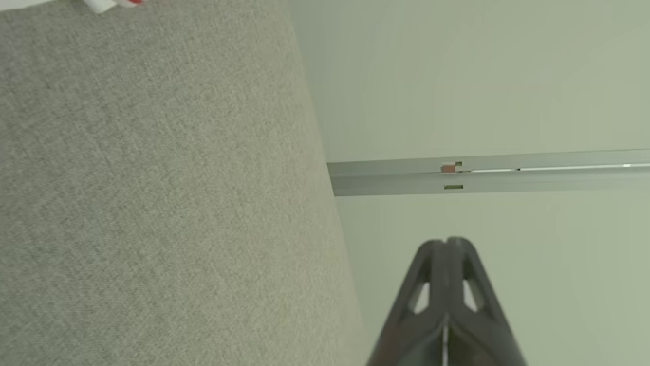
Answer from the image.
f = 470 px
### I need to know which of the spot at pixel <250, 225> and the desk at <61, 281> is farther from the camera.
The spot at pixel <250, 225>

### I need to know which of the spot at pixel <306, 291> and the spot at pixel <259, 279> is farther from the camera.
The spot at pixel <306, 291>

### I need to know which of the spot at pixel <131, 118> and the spot at pixel <426, 112> is farther from the camera.
The spot at pixel <426, 112>

### I need to know which of the spot at pixel <76, 359> and the spot at pixel <575, 152> is farther from the camera.
The spot at pixel <575, 152>

### I need the actual distance from the spot at pixel <306, 291> to the desk at <61, 281>, not the on-screen one. Answer in cm. No need to be exact.
23 cm

### How much distance lies between the spot at pixel <250, 225> and the spot at pixel <575, 152>, point to point? Answer in cm. No need to be exact.
63 cm

